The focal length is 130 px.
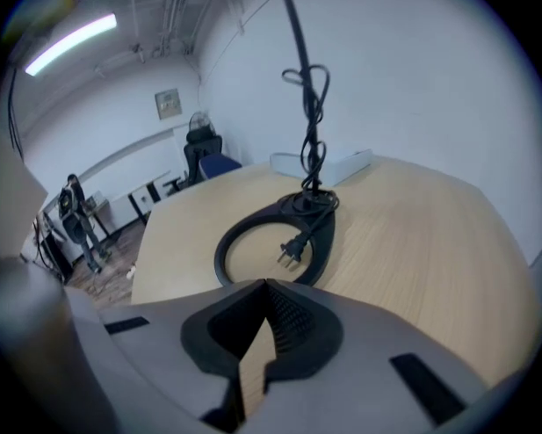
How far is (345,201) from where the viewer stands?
0.239 m

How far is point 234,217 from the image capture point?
0.258 meters

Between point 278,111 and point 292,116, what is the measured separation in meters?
0.178

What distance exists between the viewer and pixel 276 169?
0.441m

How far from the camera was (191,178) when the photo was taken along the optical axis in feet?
4.078

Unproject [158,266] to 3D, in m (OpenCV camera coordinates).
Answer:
(-0.189, 0.084, 0.175)

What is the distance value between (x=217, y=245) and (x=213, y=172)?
2.747ft

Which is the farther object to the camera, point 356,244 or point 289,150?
point 289,150

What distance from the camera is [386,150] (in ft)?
1.695

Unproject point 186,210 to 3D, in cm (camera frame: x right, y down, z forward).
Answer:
(-23.4, -1.8, 33.0)

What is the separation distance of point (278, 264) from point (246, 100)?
1.656 m

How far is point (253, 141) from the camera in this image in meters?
1.405

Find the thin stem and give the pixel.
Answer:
[308, 108]

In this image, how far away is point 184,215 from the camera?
1.008 feet

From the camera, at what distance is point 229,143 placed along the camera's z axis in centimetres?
187.6

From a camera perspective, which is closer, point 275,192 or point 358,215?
point 358,215

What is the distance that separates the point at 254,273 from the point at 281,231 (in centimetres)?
7.7

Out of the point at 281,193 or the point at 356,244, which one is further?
the point at 281,193
